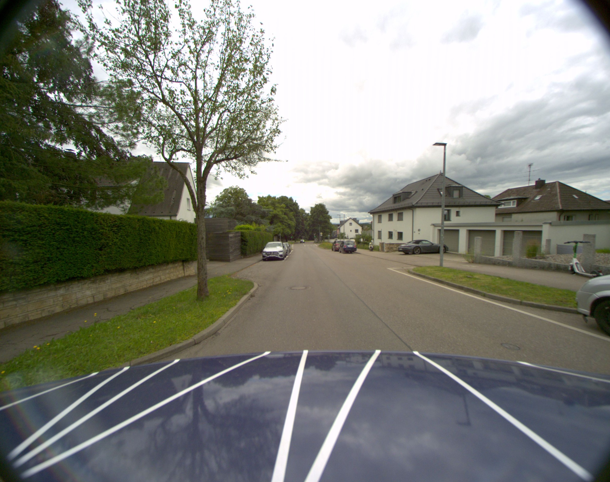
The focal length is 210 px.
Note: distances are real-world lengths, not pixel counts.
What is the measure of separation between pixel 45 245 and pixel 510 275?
575 inches

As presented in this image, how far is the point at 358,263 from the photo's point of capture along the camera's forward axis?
52.1 ft

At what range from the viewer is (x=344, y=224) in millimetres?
78377

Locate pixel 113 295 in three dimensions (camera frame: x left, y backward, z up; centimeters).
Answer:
(566, -629, -153)

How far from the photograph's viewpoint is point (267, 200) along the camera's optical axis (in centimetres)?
7315

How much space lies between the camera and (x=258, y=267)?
14609 mm

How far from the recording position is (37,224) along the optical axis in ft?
13.6

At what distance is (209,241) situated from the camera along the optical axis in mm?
16152

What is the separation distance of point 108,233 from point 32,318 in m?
2.28

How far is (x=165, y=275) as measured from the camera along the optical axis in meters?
8.64

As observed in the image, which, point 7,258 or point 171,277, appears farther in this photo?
point 171,277

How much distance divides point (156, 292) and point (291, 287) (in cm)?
469

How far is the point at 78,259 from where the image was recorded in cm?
492

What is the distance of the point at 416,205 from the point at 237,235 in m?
21.3

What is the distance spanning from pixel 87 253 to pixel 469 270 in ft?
47.4

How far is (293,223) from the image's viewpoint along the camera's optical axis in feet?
229

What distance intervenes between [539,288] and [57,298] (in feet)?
43.2

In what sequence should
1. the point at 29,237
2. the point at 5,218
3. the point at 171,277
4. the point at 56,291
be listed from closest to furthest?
the point at 5,218 → the point at 29,237 → the point at 56,291 → the point at 171,277

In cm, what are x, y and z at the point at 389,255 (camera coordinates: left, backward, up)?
(-915, -2346, -127)

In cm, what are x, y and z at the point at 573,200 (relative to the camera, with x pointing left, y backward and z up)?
(-3551, -2841, 569)

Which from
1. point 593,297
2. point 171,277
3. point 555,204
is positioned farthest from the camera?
point 555,204

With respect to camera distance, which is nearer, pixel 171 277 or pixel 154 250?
pixel 154 250

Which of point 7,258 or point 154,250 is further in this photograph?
point 154,250
